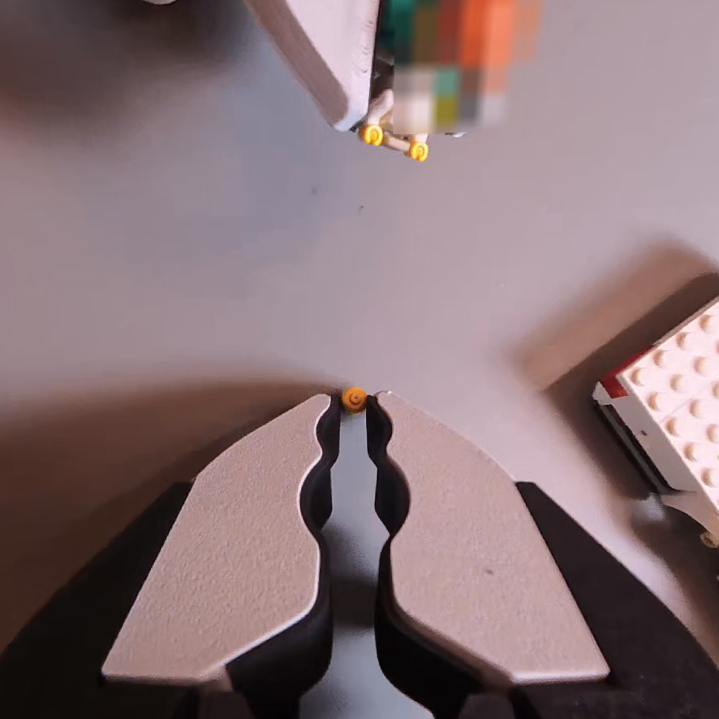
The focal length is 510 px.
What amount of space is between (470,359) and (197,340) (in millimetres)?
81

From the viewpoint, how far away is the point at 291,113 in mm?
165

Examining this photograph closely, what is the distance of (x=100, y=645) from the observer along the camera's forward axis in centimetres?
6.1

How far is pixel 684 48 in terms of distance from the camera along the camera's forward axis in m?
0.18

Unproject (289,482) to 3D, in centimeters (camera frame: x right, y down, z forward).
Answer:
(-1.3, 2.4, 9.3)

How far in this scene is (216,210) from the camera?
15.7 cm

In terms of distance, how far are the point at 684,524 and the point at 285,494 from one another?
13.0 cm

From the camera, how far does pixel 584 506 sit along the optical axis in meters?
0.15

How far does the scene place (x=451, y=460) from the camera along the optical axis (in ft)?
0.33

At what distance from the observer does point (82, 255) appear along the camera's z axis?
0.15 m

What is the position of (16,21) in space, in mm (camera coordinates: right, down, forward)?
(-100, -95, 163)

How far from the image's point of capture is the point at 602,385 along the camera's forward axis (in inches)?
5.61

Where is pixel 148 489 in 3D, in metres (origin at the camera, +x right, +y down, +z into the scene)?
(-0.060, 0.038, 0.139)

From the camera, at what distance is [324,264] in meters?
0.16

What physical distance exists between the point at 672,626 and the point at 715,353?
0.09m
